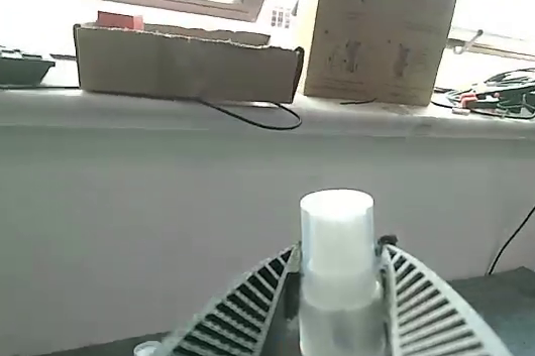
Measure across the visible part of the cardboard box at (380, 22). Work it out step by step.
True size ≈ 18.2 cm
Edge pixels: (299, 17), (449, 28)
Size in pixels = sqrt((449 - 299)^2 + (28 - 17)^2) = 150 px
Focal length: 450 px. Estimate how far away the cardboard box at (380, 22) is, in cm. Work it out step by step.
Depth = focal length * true size / size in pixels = 450 * 18.2 / 150 = 54.6 cm
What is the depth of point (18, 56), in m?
0.370
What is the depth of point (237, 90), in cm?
40.6
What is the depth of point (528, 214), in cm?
71.5
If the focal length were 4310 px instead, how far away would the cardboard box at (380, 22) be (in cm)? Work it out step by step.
Depth = focal length * true size / size in pixels = 4310 * 18.2 / 150 = 522.9 cm
